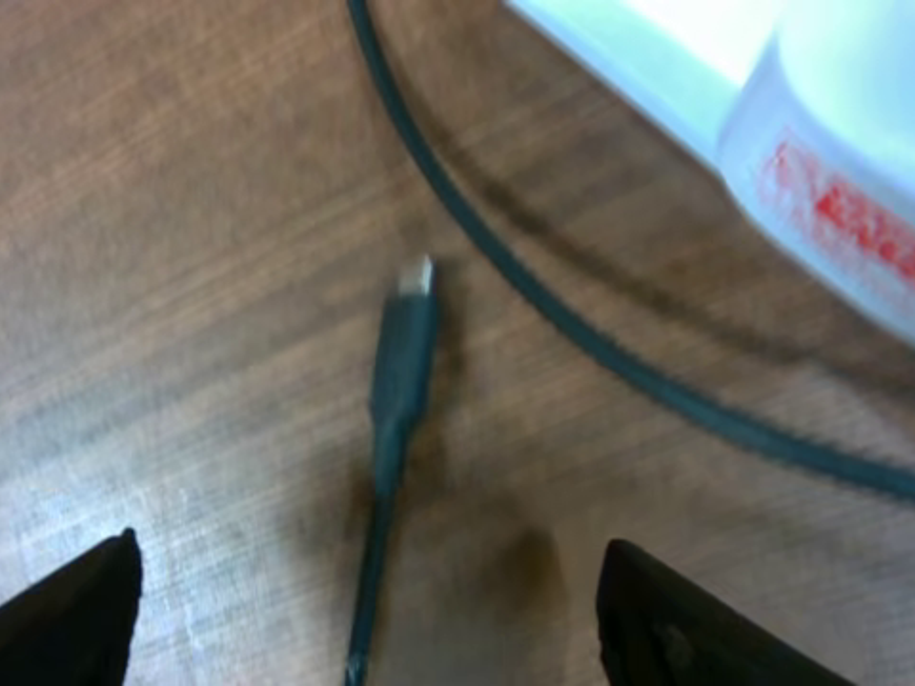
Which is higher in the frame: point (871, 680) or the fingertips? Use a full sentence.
The fingertips are higher in the frame.
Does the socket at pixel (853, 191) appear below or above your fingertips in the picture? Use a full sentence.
In the picture, the socket at pixel (853, 191) is above the fingertips.
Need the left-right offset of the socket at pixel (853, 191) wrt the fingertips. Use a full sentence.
Lining my fingers up with the socket at pixel (853, 191) takes a sideways move of 51 millimetres right.
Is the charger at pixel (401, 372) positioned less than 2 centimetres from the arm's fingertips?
no
